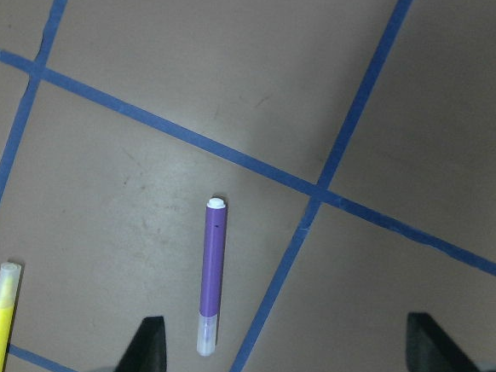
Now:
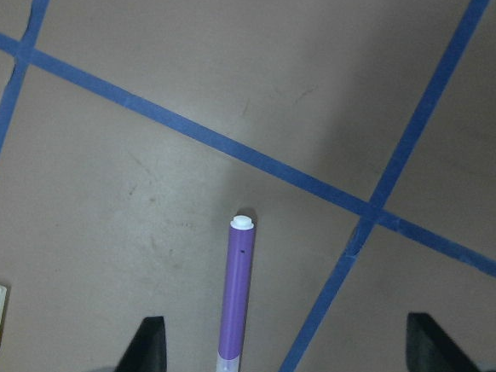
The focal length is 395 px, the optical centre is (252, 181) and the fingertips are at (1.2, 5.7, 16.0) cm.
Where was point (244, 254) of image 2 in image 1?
[218, 228]
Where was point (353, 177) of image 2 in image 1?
[303, 165]
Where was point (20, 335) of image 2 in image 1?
[32, 306]
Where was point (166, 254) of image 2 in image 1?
[155, 232]
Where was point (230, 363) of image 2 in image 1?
[209, 320]
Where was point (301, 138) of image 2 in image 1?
[261, 135]
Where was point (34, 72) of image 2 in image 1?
[45, 86]
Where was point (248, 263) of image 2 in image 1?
[222, 236]
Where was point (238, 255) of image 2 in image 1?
[213, 229]
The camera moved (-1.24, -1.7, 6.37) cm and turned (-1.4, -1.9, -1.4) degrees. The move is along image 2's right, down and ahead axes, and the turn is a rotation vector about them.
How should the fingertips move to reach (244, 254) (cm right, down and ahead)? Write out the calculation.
Same point in image 1: (218, 228)
Lens distortion: small
Without the rotation = (218, 228) rotated by (1.4, 1.9, 1.4) degrees = (230, 217)
Parallax in y = 217 - 254 = -37 px
Pixels from centre = 217 - 181 = 36 px
Depth = (focal length × move down - pixels from centre × move ahead) / parallax = (395 × (-1.7) - 36 × 6.37) / (-37) = (-671.5 - 229.32) / (-37) = -900.82 / (-37) = 24.3 cm
Right of the camera = (x - centre x) × depth / focal length = (244 - 252) × 24.3 / 395 = -0.5 cm
Down from the camera = (y - centre y) × depth / focal length = (254 - 181) × 24.3 / 395 = 4.5 cm
From the fingertips = (right, down, depth) - fingertips = (-0.5, 4.5, 24.3) - (1.2, 5.7, 16.0) = (-1.7, -1.2, 8.3) cm
Would the fingertips close on that exact spot? no
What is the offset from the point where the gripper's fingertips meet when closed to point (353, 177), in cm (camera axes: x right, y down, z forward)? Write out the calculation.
Same point in image 1: (303, 165)
Lens distortion: small
Without the rotation = (303, 165) rotated by (1.4, 1.9, 1.4) degrees = (317, 157)
Parallax in x = 317 - 353 = -36 px
Pixels from centre = 317 - 252 = 65 px
Depth = (focal length × move right - pixels from centre × move ahead) / parallax = (395 × (-1.24) - 65 × 6.37) / (-36) = (-489.8 - 414.05) / (-36) = -903.85 / (-36) = 25.1 cm
Right of the camera = (x - centre x) × depth / focal length = (353 - 252) × 25.1 / 395 = 6.4 cm
Down from the camera = (y - centre y) × depth / focal length = (177 - 181) × 25.1 / 395 = -0.3 cm
From the fingertips = (right, down, depth) - fingertips = (6.4, -0.3, 25.1) - (1.2, 5.7, 16.0) = (5.2, -6.0, 9.1) cm
Would the fingertips close on that exact spot? no
